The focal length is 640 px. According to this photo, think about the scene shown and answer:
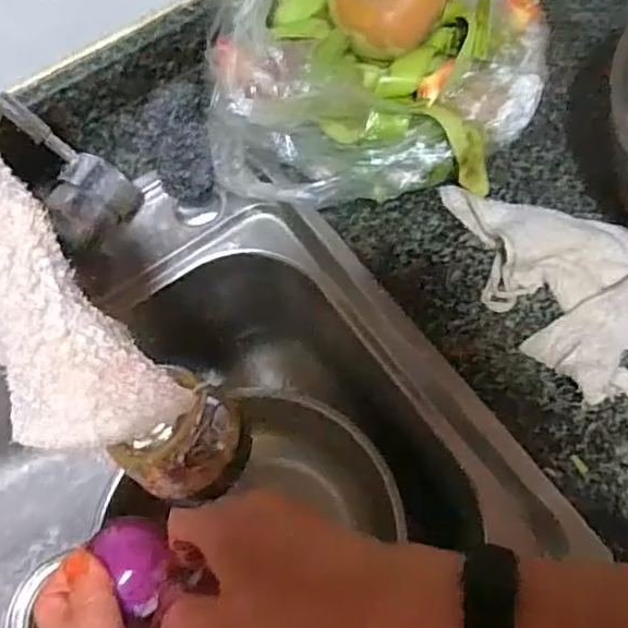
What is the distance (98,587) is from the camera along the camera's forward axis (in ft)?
1.076

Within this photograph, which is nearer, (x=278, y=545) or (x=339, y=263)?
(x=278, y=545)

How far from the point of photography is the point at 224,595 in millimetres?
315

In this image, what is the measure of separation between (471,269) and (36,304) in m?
0.329

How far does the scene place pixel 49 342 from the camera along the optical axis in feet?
0.694

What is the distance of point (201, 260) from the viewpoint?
49.7 cm

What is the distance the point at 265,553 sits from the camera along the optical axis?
0.319 m

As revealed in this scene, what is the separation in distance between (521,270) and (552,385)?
3.33 inches

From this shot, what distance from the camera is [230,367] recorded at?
2.041ft

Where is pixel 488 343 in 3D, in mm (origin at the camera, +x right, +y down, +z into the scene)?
(124, 21, 444)

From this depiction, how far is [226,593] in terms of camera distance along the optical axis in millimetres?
315

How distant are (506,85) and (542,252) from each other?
121 mm

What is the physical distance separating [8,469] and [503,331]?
46.9 cm

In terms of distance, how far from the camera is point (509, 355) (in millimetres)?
440

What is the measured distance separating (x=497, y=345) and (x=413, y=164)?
142 millimetres

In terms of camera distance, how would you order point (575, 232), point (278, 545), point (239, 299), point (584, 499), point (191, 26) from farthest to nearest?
1. point (239, 299)
2. point (191, 26)
3. point (575, 232)
4. point (584, 499)
5. point (278, 545)

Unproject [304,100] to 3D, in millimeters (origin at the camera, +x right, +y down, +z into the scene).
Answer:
(-5, -131, 393)

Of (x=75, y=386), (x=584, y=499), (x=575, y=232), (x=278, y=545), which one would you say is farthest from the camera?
(x=575, y=232)

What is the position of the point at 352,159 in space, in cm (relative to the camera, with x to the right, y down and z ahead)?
(2.8, -11.1, 45.6)

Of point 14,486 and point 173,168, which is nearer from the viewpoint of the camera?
point 173,168

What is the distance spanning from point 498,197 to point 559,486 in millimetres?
219

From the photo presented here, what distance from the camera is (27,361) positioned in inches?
8.41

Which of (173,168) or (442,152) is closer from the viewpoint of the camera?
(442,152)
